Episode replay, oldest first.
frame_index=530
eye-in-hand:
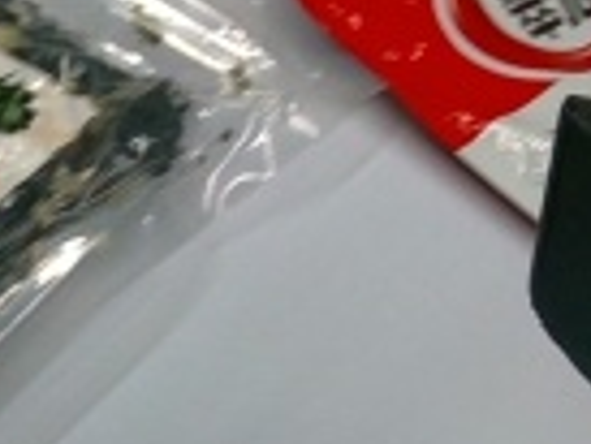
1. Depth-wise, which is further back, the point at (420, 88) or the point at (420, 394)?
The point at (420, 88)
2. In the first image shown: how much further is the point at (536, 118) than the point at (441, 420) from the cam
2.2 inches
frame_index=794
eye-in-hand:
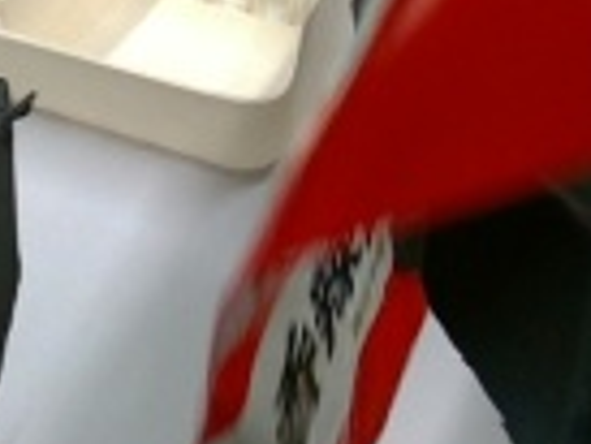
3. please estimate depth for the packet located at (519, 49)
3.6 inches
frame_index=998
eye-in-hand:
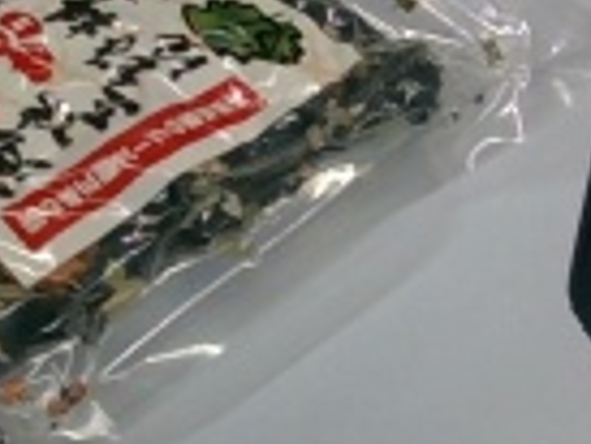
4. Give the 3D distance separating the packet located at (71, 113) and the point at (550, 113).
5.8 inches
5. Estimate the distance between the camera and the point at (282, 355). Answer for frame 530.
9.1 inches
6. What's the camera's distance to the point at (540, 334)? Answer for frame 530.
9.9 inches
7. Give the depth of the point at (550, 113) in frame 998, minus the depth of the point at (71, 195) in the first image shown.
2.8 inches
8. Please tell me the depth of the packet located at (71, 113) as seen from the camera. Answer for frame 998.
9.0 inches
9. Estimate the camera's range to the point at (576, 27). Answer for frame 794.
3.6 inches
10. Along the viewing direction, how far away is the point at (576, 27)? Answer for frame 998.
11.8 inches
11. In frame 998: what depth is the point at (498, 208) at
10.5 inches
